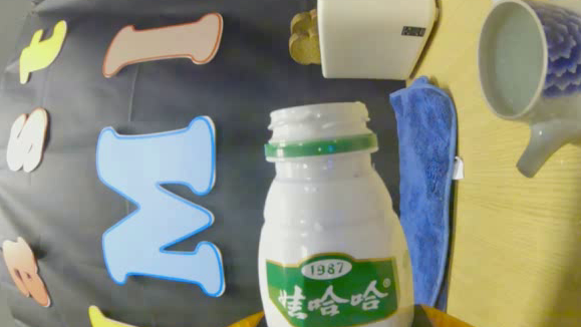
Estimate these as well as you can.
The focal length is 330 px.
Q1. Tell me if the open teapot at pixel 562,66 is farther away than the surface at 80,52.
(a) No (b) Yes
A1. a

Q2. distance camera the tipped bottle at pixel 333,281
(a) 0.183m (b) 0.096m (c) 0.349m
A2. b

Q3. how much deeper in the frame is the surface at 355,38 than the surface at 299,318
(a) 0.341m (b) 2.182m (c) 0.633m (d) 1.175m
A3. a

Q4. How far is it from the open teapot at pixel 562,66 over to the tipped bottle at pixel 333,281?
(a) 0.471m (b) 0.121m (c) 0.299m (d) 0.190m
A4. b

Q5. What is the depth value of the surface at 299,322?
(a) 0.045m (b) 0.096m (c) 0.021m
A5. b

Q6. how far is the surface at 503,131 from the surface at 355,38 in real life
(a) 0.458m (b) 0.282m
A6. b

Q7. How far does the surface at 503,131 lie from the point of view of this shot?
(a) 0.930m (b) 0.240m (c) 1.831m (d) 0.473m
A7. b

